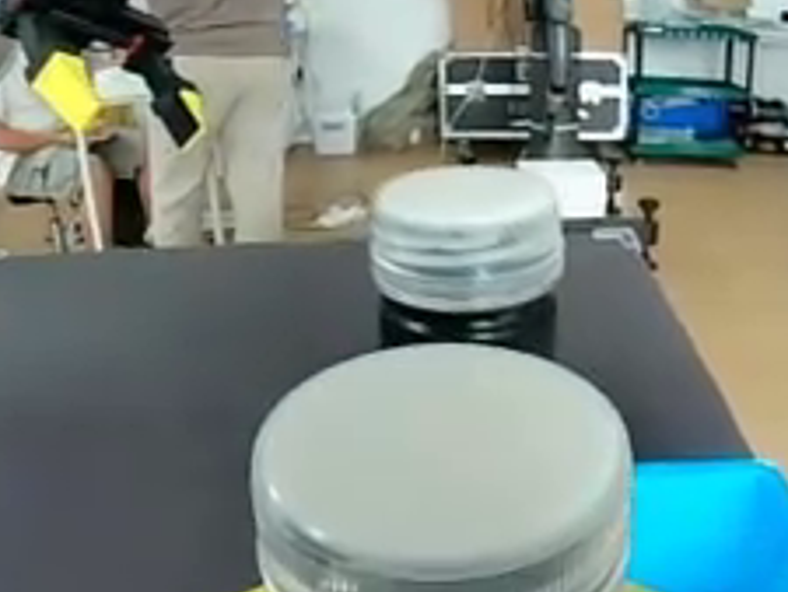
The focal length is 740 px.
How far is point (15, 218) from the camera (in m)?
3.155
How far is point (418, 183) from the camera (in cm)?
15.7
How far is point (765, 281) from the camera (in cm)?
244.7
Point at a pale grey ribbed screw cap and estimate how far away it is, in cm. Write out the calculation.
Position in the image: (450, 509)
Edges: (257, 525), (628, 525)
Span in pixels = 628 - 257 = 371 px
Physical span ≈ 4.0 cm
Distance = focal length * physical span / span in pixels = 740 * 4.0 / 371 = 8.0 cm
